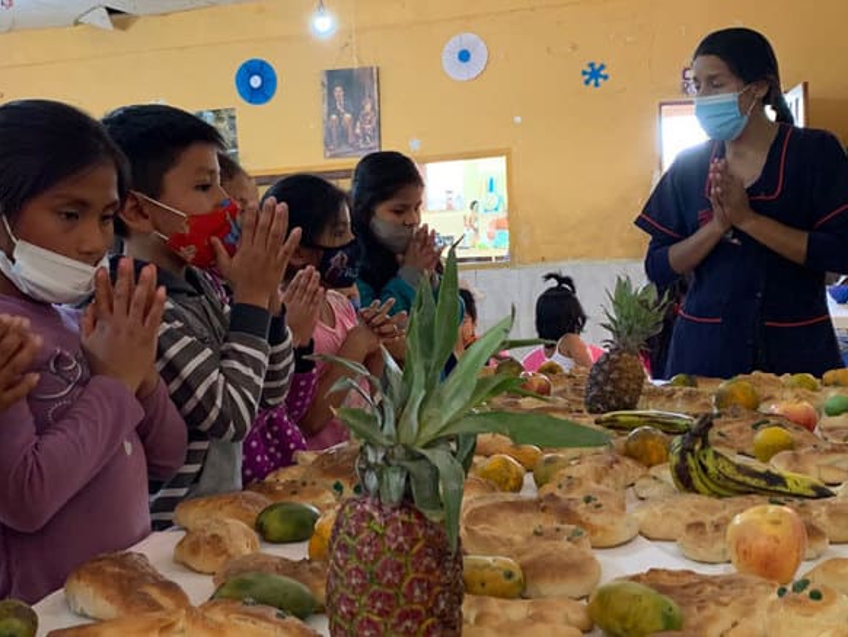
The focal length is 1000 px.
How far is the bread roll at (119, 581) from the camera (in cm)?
140.9
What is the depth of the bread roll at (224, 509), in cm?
183.7
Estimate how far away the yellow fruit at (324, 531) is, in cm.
159.9
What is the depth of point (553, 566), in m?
1.447
